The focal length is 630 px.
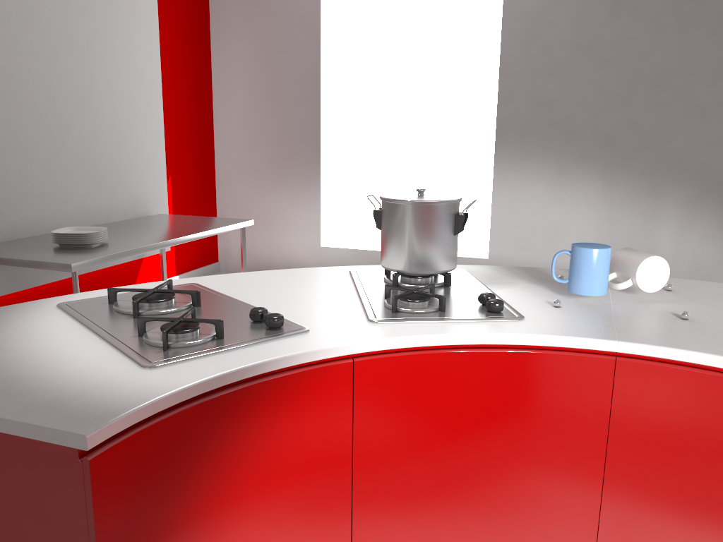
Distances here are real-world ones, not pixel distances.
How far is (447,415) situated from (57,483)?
0.64 meters

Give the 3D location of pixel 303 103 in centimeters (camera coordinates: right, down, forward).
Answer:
(-47, -136, 509)

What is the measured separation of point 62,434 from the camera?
73 centimetres

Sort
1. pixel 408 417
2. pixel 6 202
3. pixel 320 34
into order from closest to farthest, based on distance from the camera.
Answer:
pixel 408 417, pixel 6 202, pixel 320 34

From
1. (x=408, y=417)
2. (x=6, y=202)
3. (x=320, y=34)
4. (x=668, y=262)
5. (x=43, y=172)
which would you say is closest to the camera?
(x=408, y=417)

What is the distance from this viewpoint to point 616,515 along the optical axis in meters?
1.13

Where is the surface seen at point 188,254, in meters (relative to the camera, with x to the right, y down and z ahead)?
(-1.43, -0.14, 5.20)

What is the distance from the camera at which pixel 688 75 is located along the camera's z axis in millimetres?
4158

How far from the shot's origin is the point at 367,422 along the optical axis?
1.09 meters

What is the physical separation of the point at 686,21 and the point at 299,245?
10.7ft

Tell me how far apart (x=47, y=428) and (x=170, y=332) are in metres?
0.30

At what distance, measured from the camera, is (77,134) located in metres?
3.56

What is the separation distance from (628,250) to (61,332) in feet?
3.78

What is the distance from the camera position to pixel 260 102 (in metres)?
5.21

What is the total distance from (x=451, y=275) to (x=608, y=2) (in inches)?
144

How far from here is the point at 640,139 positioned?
4325 millimetres

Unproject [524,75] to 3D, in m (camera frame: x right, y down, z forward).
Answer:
(1.17, -1.40, 4.49)

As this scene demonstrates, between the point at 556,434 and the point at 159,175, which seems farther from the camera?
the point at 159,175

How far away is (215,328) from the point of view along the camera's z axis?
1039 millimetres

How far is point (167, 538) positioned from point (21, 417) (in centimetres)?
26

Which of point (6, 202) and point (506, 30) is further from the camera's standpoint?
point (506, 30)

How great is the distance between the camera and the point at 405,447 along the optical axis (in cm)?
112

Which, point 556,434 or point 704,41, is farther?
point 704,41
